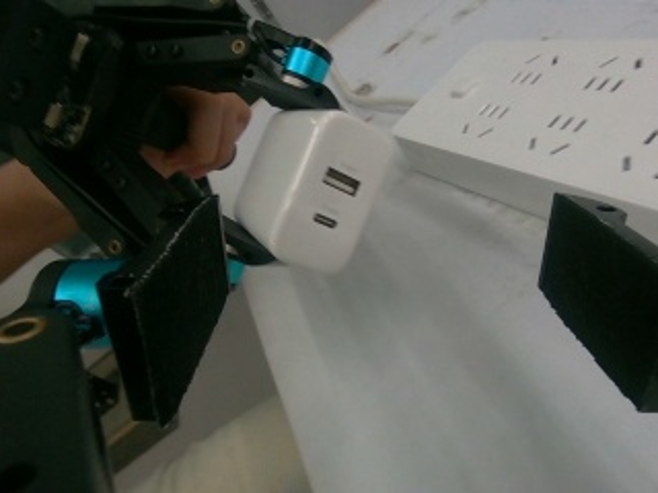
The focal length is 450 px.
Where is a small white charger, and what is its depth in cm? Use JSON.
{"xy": [323, 159], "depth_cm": 13.1}
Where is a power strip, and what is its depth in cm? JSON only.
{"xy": [636, 124], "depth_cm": 17.1}
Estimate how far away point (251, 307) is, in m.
0.284
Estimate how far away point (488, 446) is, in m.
0.156
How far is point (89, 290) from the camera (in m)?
0.081
